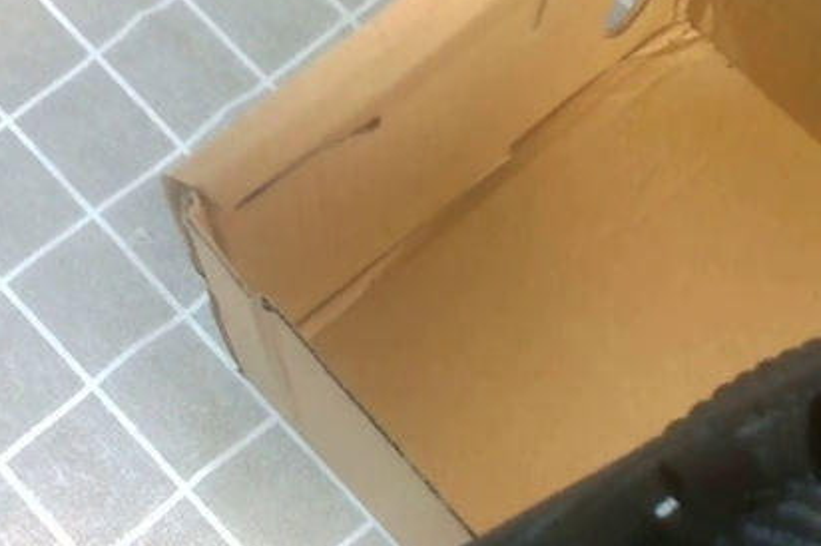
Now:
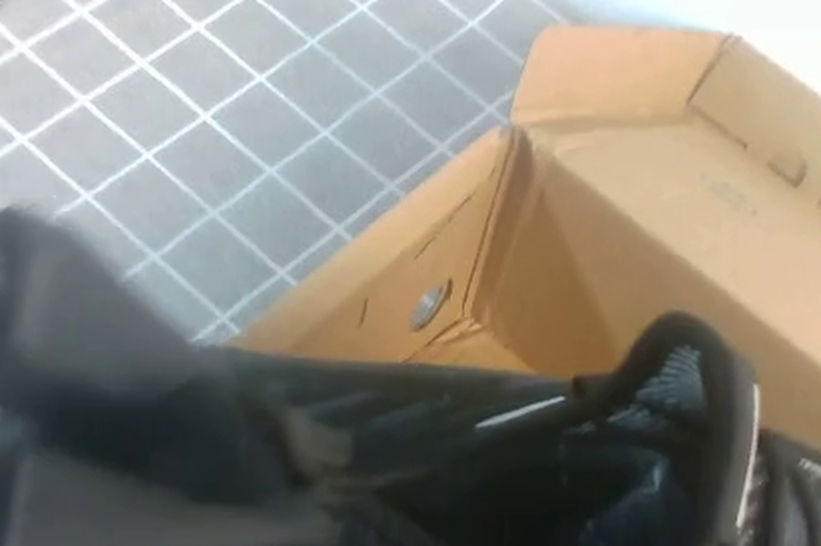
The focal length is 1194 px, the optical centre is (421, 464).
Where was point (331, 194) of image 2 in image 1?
out of view
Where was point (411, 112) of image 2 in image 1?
out of view
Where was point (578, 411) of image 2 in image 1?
moved
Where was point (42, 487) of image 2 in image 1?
out of view
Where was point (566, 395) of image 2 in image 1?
moved
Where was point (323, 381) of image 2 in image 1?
moved
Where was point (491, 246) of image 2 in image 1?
out of view
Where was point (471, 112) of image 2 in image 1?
out of view
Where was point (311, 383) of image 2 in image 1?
moved
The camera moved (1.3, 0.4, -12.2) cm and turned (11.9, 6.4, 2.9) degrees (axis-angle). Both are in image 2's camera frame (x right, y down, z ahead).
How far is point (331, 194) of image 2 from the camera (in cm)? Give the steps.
In image 1: out of view, so can't triangulate
Depth by eye ≈ 61.9 cm
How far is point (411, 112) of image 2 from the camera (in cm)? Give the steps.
In image 1: out of view, so can't triangulate
Depth by eye ≈ 65.1 cm
